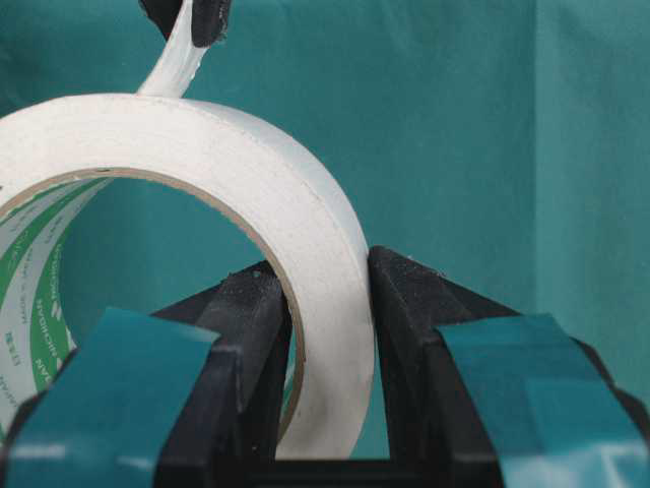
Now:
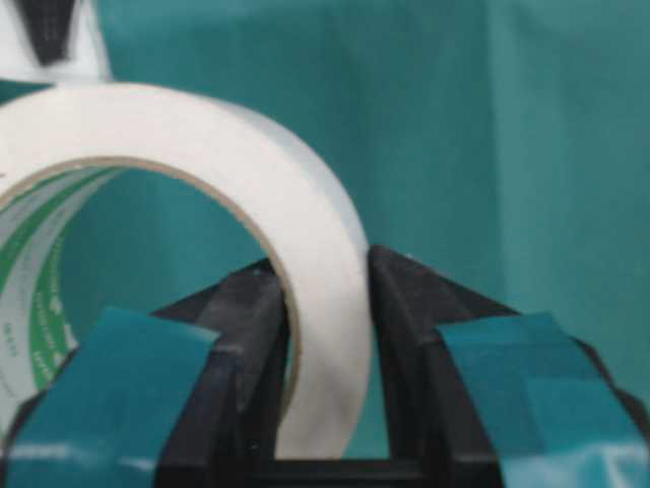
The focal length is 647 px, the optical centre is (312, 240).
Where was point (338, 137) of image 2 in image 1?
[401, 162]
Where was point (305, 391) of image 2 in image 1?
moved
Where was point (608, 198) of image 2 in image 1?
out of view
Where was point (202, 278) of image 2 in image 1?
hidden
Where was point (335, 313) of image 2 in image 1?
moved
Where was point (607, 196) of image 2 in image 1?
out of view
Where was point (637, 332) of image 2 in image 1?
out of view
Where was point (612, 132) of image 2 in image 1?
out of view
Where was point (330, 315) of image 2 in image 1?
moved
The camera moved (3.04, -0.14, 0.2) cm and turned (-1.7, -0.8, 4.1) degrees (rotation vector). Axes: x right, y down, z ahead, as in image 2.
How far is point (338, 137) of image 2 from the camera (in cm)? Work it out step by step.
In image 1: (401, 162)
Lens distortion: small
Corrected for the turn = (401, 162) rotated by (1.7, 0.8, -4.1) degrees = (404, 136)
Shift in x = 404 - 338 = 66 px
Pixels from centre = 404 - 312 = 92 px
Depth = (focal length · move right - pixels from centre · move ahead) / shift = (647 · 3.04 - 92 · 0.2) / 66 = (1966.88 - 18.4) / 66 = 1948.48 / 66 = 29.5 cm
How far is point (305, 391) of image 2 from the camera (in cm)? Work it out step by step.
In image 1: it moved, so can't triangulate
Depth ≈ 13.8 cm
